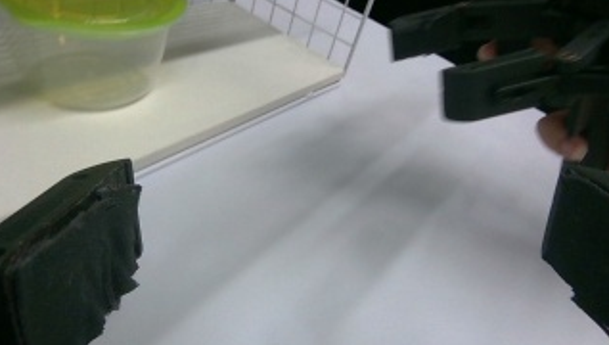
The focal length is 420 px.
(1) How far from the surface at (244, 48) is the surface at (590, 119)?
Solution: 26.0 cm
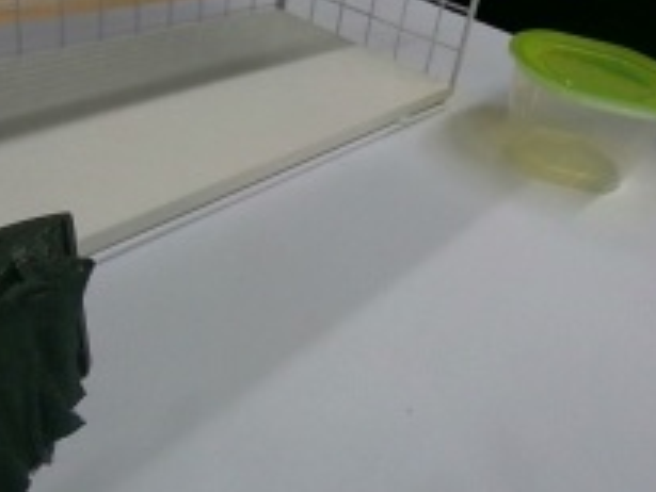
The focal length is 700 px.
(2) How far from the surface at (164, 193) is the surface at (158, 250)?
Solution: 2.5 cm
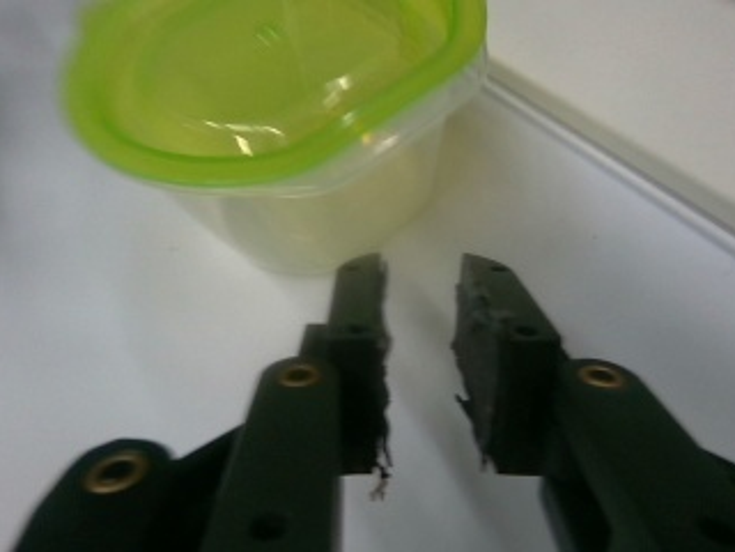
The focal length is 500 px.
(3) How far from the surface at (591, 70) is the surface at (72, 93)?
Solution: 15.9 cm
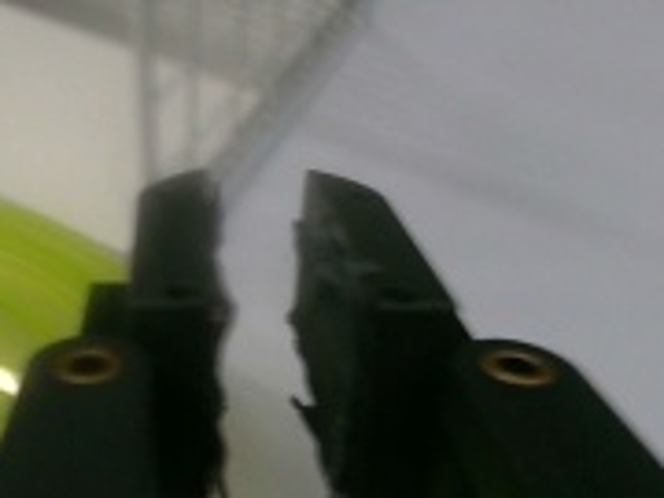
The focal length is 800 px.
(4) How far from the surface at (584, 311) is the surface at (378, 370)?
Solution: 16.3 cm
